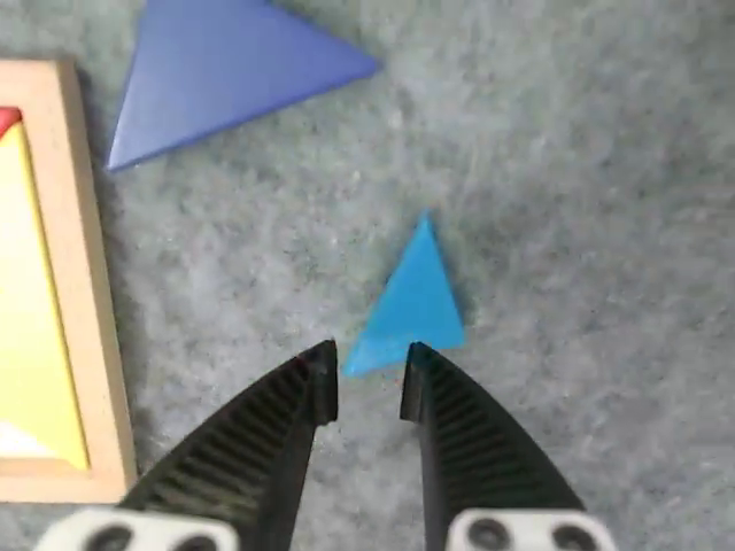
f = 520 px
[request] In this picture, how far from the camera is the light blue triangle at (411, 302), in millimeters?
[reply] 132 millimeters or so.
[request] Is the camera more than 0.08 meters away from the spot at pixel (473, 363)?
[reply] Yes.
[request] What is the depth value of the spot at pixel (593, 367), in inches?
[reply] That's 5.9 inches.
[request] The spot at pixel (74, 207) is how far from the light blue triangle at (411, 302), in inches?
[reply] Roughly 3.3 inches in a straight line.
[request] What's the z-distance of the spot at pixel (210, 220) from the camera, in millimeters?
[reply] Depth: 130 millimeters.
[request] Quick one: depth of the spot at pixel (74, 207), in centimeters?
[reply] Estimated at 12.0 centimeters.
